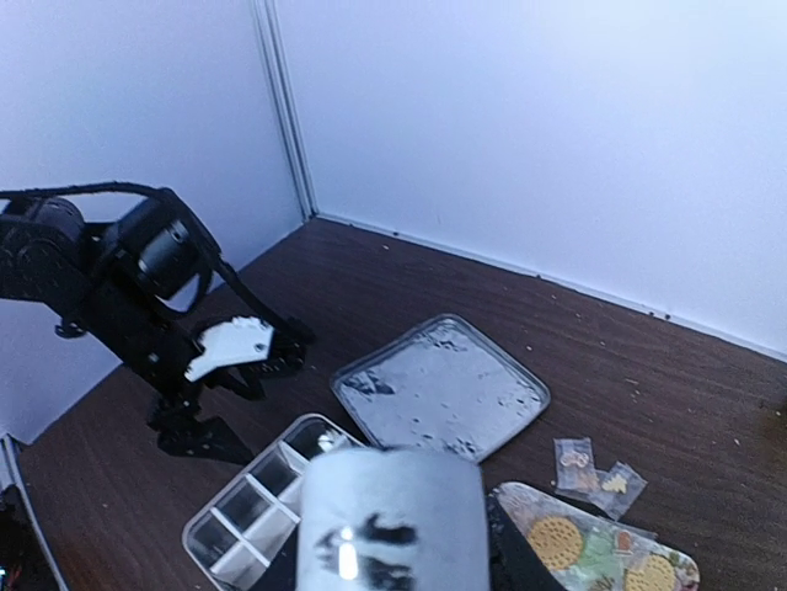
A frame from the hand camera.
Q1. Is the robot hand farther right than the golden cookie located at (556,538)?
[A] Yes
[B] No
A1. B

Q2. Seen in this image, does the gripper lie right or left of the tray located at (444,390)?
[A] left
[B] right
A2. A

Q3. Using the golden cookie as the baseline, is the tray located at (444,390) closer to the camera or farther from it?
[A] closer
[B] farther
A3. B

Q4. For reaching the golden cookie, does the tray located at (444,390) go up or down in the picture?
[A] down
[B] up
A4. A

